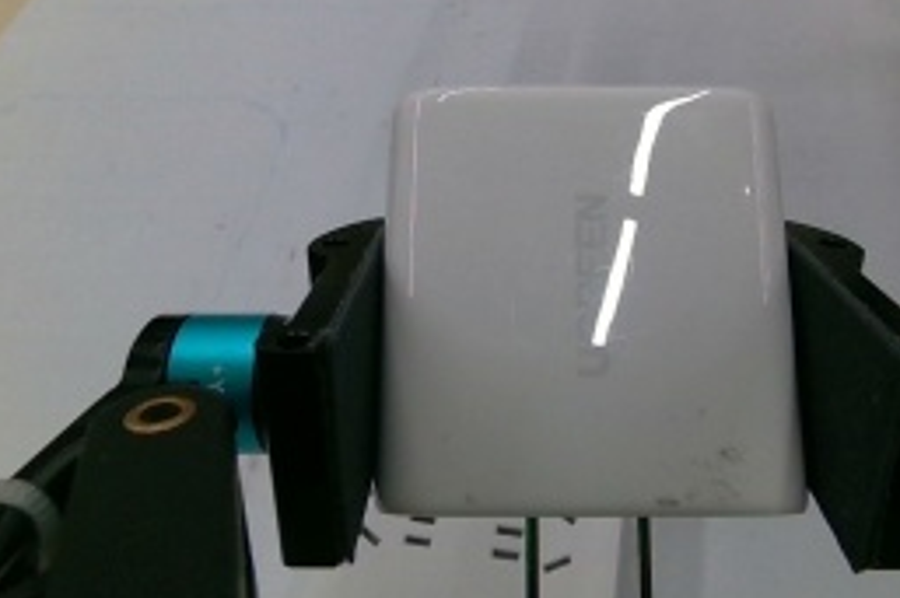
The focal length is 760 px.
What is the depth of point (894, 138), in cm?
30.9
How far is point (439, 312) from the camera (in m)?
0.076
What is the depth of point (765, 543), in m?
0.228
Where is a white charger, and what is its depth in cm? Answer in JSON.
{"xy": [590, 309], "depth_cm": 7.5}
